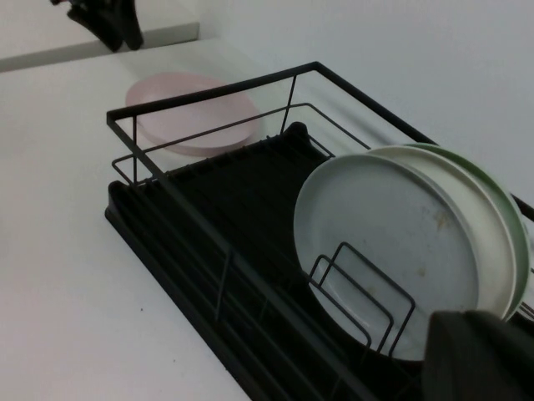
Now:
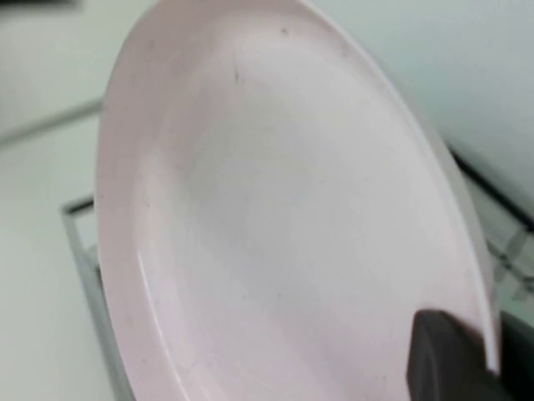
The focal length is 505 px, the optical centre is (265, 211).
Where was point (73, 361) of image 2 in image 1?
[105, 253]
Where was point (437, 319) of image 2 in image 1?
on the gripper
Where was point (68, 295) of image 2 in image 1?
[83, 205]
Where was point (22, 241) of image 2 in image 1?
[22, 162]
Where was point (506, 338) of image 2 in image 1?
on the gripper
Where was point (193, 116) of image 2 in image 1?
out of view
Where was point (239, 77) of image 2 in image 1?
out of view
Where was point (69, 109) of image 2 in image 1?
[36, 56]
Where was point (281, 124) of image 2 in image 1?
out of view
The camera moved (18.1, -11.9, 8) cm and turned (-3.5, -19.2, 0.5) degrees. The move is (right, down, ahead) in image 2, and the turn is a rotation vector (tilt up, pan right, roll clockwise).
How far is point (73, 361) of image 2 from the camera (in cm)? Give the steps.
Match in image 1: (105, 253)
Lens distortion: small
With the camera's turn undone = (105, 253) rotated by (3.5, 19.2, -0.5) degrees = (280, 221)
Parallax in x = 280 - 73 = 207 px
Pixels from centre = 280 - 265 = 15 px
Depth = (focal length * move right - pixels from centre * move ahead) / parallax = (505 * 18.1 - 15 * 8) / 207 = (9140.5 - 120) / 207 = 9020.5 / 207 = 43.6 cm
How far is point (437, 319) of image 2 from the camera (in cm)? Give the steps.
Match in image 1: it moves with the camera, so can't triangulate
Estimated depth: about 10.8 cm
